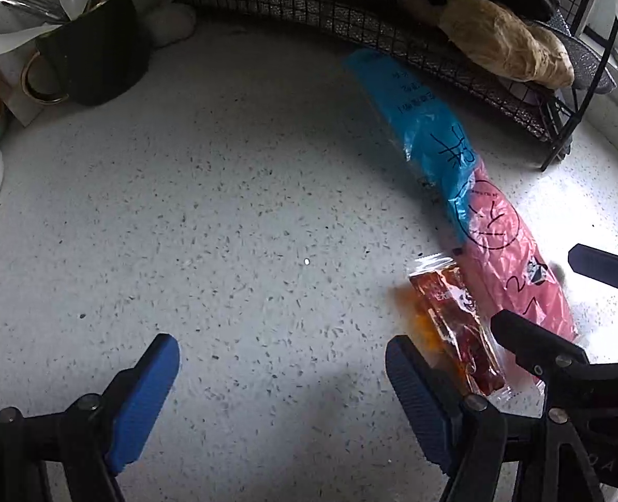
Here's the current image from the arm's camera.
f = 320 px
What distance separates the surface at [351, 147] from the camera?
1) 18.4 centimeters 2) 40.0 centimeters
Answer:
1
What's the distance from my viewpoint to the dark utensil mug near [94, 55]?
1) 8.1 centimeters 2) 16.8 centimeters
Answer:
2
How much distance separates the camera from the surface at [190, 327]?
1) 51.3 centimeters 2) 14.0 centimeters 3) 26.8 centimeters 4) 98.3 centimeters
Answer:
2
How far apart, point to point, are the dark utensil mug near [94, 55] and the surface at [422, 195]?
1) 44.1 centimeters 2) 25.8 centimeters 3) 75.3 centimeters
Answer:
2
How far is the surface at [505, 163] beyond the surface at [123, 240] as seen from the camera?
1) 6.1 centimeters 2) 2.8 centimeters
Answer:
2
How much is the distance from the surface at [190, 327] to the surface at [11, 210]?
1) 34.8 centimeters 2) 112.9 centimeters 3) 62.7 centimeters 4) 19.3 centimeters
Answer:
4
The surface at [136, 243] is how far from the camera?
1) 10.1 centimeters 2) 6.5 centimeters 3) 15.7 centimeters
Answer:
3
